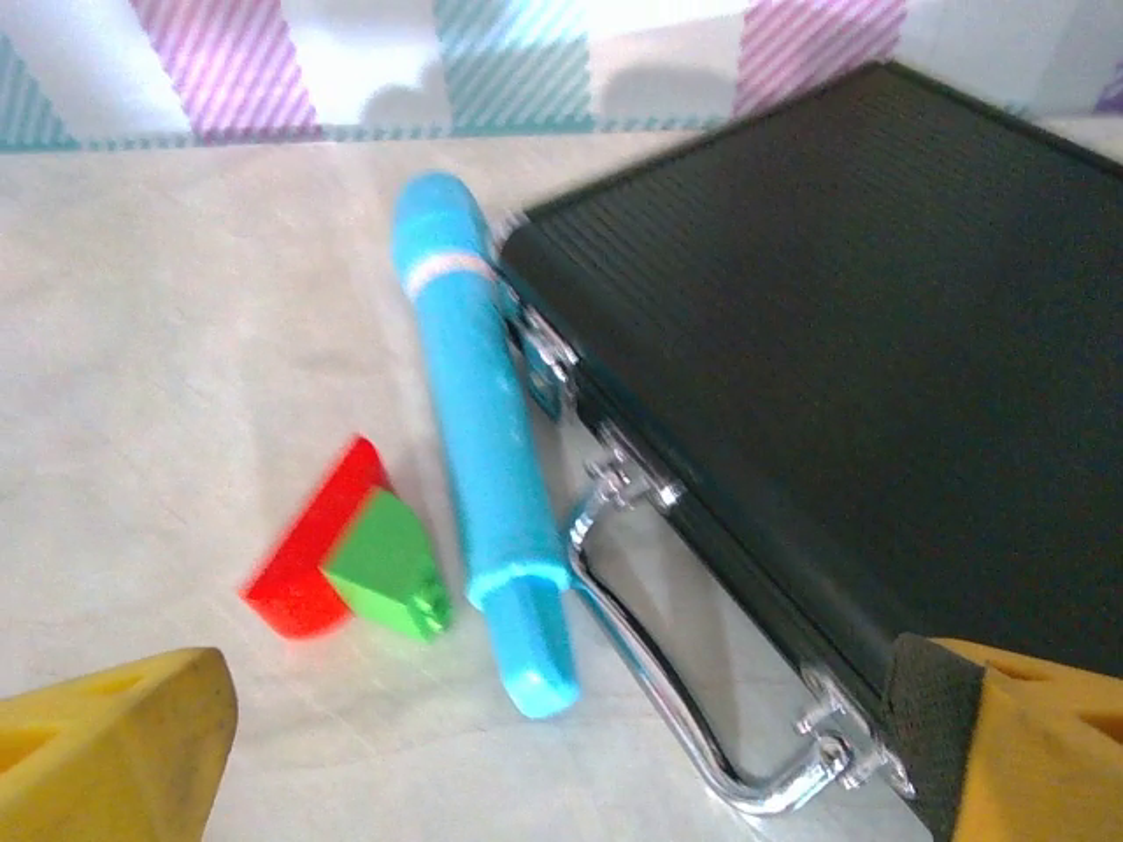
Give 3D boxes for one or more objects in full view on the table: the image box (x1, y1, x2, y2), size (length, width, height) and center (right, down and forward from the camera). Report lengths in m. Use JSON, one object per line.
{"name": "blue marker", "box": [393, 172, 579, 717], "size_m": [0.222, 0.037, 0.043], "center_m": [-0.032, -0.007, 0.253]}
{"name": "red block", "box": [240, 437, 390, 639], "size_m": [0.061, 0.020, 0.032], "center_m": [-0.072, 0.042, 0.225]}
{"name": "green block", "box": [323, 489, 451, 642], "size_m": [0.035, 0.033, 0.031], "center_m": [-0.049, 0.049, 0.218]}

